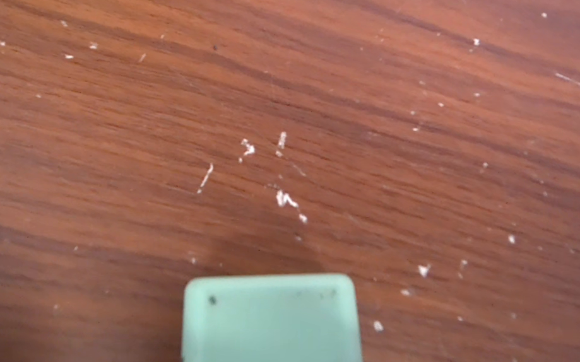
[request] how about the spot at pixel (490,153), is it farther than 3 inches from the camera
True or false?
[reply] True
[request] How far away from the viewer does the spot at pixel (301,216) sit?
[reply] Approx. 5.1 inches
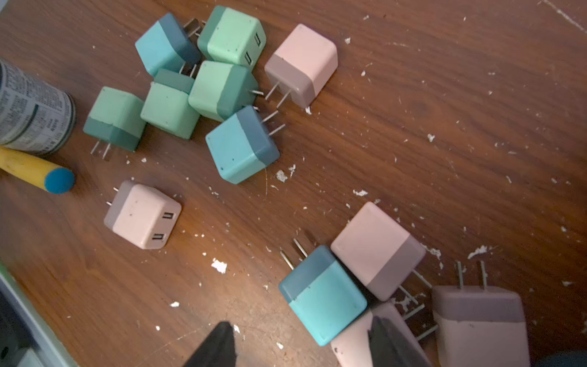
[request] how about the spot at pixel (570,301), is it farther than 10 inches from the camera
True or false?
[reply] False
[request] How far away from the viewer does the spot at pixel (303,350) sit?
[reply] Approx. 6.9 inches
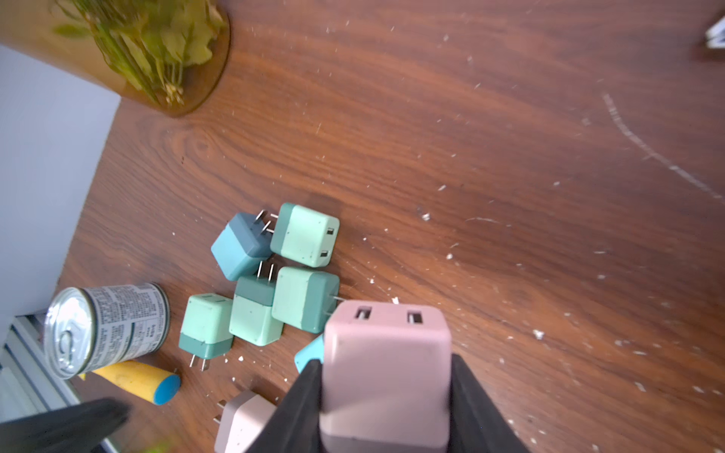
[request] how about the spot at pixel (603,433), is it farther than 10 inches from the camera
True or false?
[reply] False
[request] How far away from the viewer does the spot at pixel (97,215) sit?
[reply] Approx. 14.0 inches
